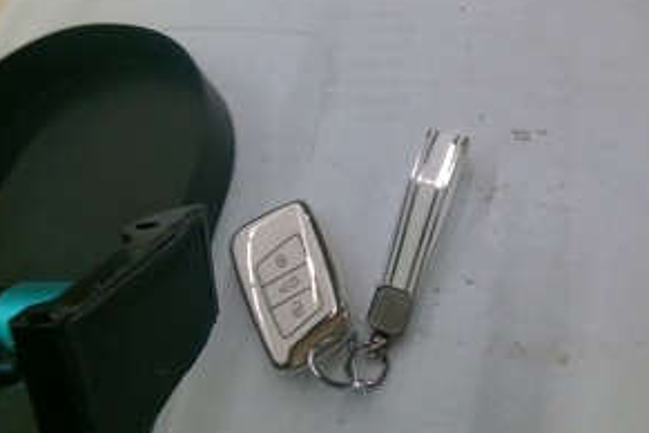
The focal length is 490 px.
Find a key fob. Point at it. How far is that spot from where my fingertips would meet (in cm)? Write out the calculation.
Where the fingertips would meet: at (436, 230), depth ≈ 11.4 cm
Key fob: at (288, 277), depth ≈ 19.8 cm
Forward = object depth - fingertip depth = 19.8 - 11.4 = 8.4 cm
Right of the fingertips ≈ -5.3 cm
Down from the fingertips ≈ 2.5 cm
Straight-line distance = √(forward² + right² + down²) = √(8.4² + (-5.3)² + 2.5²) = 10.2 cm
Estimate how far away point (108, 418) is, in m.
0.06
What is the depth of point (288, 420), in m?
0.19
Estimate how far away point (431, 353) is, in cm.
19.4
